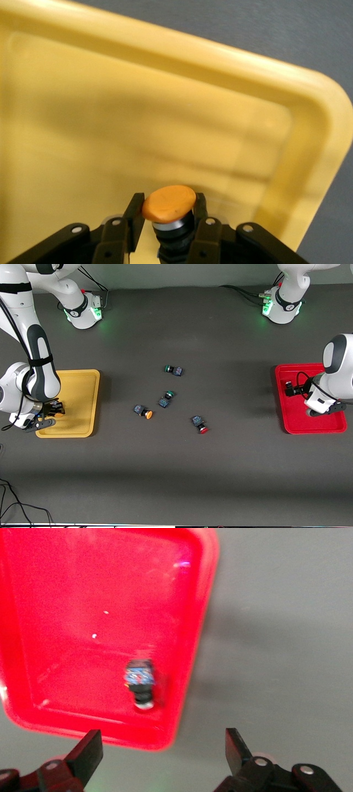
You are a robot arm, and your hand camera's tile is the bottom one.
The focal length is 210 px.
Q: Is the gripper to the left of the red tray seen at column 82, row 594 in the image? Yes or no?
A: No
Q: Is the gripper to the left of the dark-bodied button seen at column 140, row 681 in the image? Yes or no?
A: No
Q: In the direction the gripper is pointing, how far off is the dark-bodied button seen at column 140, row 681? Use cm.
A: Only counting the approach direction, the dark-bodied button seen at column 140, row 681 is forward of the fingertip plane by 12.4 cm.
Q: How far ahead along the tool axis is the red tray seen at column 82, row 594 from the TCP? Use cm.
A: The forward distance from the fingertips along the gripper's pointing direction to the red tray seen at column 82, row 594 is 11.4 cm.
